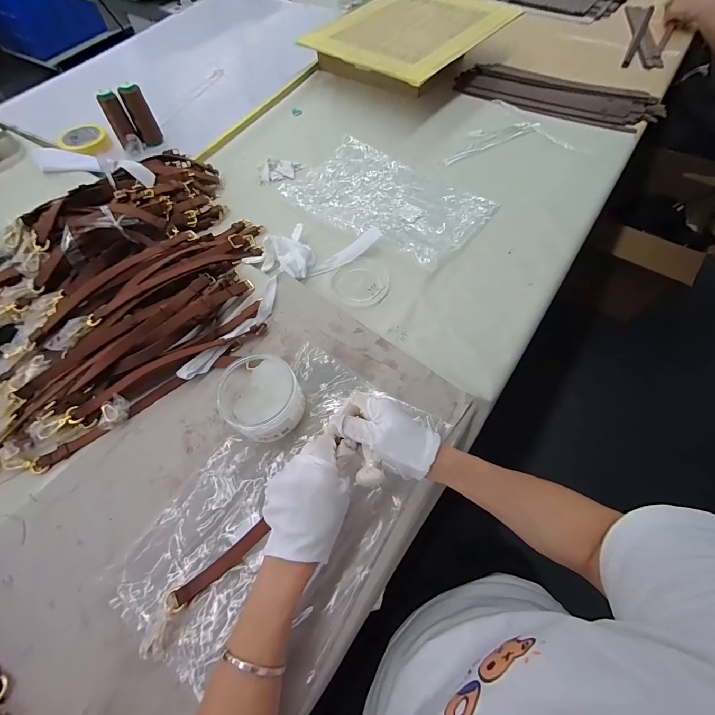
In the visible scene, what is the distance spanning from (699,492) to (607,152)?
1.241 meters

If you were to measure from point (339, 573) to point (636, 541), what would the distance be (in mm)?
278

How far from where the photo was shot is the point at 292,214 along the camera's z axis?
0.672 meters

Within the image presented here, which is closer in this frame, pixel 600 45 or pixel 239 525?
pixel 239 525

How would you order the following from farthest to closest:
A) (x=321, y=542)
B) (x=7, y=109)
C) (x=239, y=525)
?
(x=7, y=109) → (x=239, y=525) → (x=321, y=542)

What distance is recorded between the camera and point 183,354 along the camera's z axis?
512 mm

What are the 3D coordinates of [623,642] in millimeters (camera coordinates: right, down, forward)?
(163, 174, 210)

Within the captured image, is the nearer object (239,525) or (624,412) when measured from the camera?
(239,525)

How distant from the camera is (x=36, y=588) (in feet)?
1.262

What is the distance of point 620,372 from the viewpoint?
4.183 ft

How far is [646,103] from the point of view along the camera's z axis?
77.2cm

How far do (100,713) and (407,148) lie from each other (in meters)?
1.030

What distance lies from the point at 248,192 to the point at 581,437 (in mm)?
1554

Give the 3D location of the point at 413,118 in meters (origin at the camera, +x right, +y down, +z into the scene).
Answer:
(0.142, -0.600, 0.862)

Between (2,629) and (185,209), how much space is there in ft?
2.055

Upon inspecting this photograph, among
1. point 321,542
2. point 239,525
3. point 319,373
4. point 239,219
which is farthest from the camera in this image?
point 239,219

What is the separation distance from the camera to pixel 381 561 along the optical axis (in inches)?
15.40

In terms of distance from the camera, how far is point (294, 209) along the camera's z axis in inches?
26.67

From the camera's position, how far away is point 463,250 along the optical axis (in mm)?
609

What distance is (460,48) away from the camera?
2.749 feet

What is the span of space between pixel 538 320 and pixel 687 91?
1.217 meters

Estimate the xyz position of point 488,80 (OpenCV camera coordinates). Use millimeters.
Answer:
(337, -713, 883)

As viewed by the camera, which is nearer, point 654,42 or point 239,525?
point 239,525
